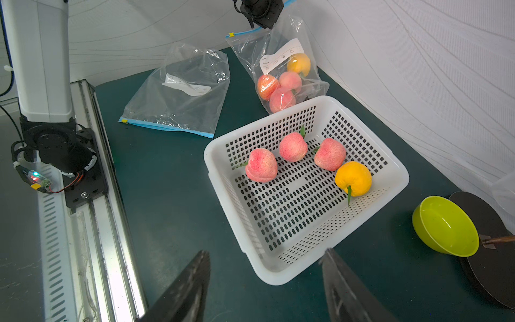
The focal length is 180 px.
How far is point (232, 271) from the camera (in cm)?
34.9
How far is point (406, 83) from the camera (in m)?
0.524
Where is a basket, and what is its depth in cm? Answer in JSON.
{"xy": [272, 275], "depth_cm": 26.1}
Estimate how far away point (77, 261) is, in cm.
33.6
